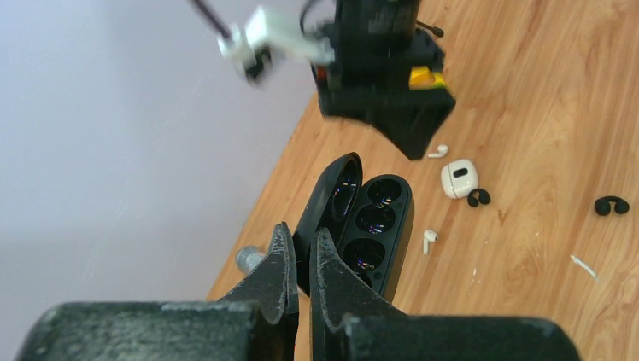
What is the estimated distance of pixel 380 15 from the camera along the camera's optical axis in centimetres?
24.9

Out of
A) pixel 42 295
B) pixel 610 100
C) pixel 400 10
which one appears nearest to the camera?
pixel 400 10

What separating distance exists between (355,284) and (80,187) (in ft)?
2.070

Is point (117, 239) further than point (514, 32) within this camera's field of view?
Yes

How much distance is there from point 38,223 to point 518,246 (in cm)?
66.9

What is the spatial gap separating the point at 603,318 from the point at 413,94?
0.913 feet

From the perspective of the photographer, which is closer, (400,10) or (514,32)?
(400,10)

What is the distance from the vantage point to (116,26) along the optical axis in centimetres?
59.4

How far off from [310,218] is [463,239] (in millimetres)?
375

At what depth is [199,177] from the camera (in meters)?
0.713

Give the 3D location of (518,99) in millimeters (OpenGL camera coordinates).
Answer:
(273, 111, -514)

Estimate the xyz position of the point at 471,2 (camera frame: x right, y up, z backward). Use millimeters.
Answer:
(275, 321, -679)

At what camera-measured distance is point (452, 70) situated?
623 mm

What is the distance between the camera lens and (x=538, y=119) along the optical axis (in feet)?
1.577

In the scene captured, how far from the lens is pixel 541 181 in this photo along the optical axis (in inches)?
17.27

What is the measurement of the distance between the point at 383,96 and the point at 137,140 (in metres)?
0.515

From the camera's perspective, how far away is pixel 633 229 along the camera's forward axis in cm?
36.0

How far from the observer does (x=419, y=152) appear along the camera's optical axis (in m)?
0.329

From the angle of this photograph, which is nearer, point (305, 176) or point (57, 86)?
point (57, 86)

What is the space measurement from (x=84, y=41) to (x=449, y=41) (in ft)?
1.987

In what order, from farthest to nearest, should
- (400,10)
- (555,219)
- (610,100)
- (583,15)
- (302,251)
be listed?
(583,15)
(610,100)
(555,219)
(400,10)
(302,251)

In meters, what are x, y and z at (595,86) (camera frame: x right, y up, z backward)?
(0.333, 0.114, -0.455)

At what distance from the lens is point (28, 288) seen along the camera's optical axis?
1.791 feet
